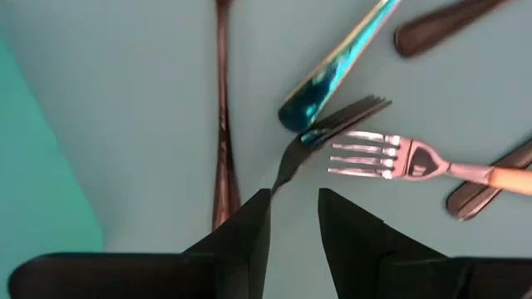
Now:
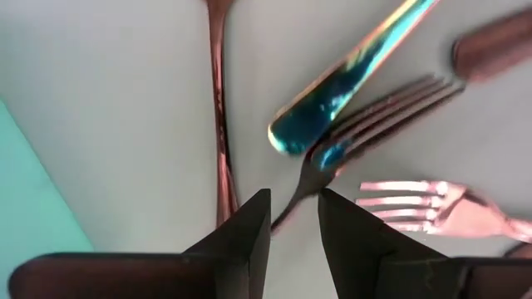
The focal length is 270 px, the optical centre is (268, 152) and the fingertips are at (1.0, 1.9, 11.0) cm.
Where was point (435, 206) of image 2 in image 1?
[392, 155]
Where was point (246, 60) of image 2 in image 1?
[245, 52]
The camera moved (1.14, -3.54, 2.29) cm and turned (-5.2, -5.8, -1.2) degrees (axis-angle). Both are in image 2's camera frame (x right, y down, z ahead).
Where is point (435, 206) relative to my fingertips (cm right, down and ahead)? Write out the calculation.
Match in image 1: (392, 155)
Lens distortion: small
Corrected for the turn = (392, 155) rotated by (5.2, 5.8, 1.2) degrees = (427, 133)
Shift in y = 133 − 206 = -73 px
Pixels from centre = 133 − 152 = -19 px
Depth = (focal length × move down − pixels from centre × move ahead) ÷ shift = (270 × (-3.54) − (-19) × 2.29) ÷ (-73) = (-955.8 − (-43.51)) ÷ (-73) = -912.29 ÷ (-73) = 12.5 cm
Right of the camera = (x − centre x) × depth ÷ focal length = (435 − 268) × 12.5 ÷ 270 = 7.7 cm
Down from the camera = (y − centre y) × depth ÷ focal length = (206 − 152) × 12.5 ÷ 270 = 2.5 cm
From the fingertips = (right, down, depth) − fingertips = (7.7, 2.5, 12.5) − (1.0, 1.9, 11.0) = (6.7, 0.6, 1.5) cm
Is that point where the fingertips would close? no
